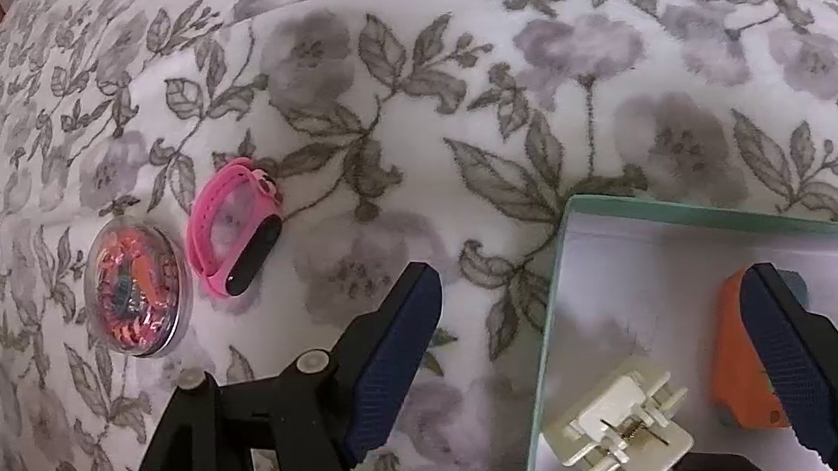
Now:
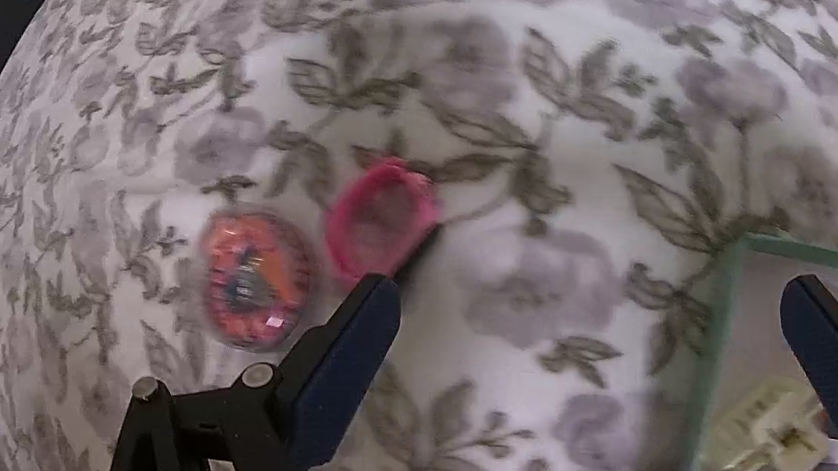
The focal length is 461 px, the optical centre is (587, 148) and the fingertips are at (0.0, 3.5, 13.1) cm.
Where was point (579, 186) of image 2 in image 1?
[409, 165]
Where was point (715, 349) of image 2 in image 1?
[545, 328]
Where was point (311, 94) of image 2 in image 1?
[181, 110]
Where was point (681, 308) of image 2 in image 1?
[522, 285]
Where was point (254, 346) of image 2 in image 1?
[137, 350]
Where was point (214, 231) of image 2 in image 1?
[102, 247]
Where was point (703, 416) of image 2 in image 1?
[536, 405]
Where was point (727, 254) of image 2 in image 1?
[562, 221]
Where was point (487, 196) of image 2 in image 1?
[322, 185]
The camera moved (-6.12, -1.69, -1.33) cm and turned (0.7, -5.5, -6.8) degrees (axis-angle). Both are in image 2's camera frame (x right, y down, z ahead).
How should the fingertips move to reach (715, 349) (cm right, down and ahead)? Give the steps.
Match in image 1: (545, 328)
Lens distortion: too large to triangulate
Depth ~ 17.3 cm
Right of the camera ~ 5.3 cm
Down from the camera ~ 8.4 cm
Offset = (right, down, depth) - fingertips = (5.3, 8.4, 17.3) - (0.0, 3.5, 13.1) = (5.3, 4.9, 4.2) cm
If I closed now, would that point be between the fingertips? no
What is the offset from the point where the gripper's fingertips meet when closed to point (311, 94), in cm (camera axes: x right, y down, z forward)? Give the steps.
Match in image 1: (181, 110)
Lens distortion: too large to triangulate
Depth ~ 23.5 cm
Right of the camera ~ -16.3 cm
Down from the camera ~ -3.2 cm
Offset = (right, down, depth) - fingertips = (-16.3, -3.2, 23.5) - (0.0, 3.5, 13.1) = (-16.3, -6.7, 10.4) cm
If I closed now, would that point be between the fingertips? no
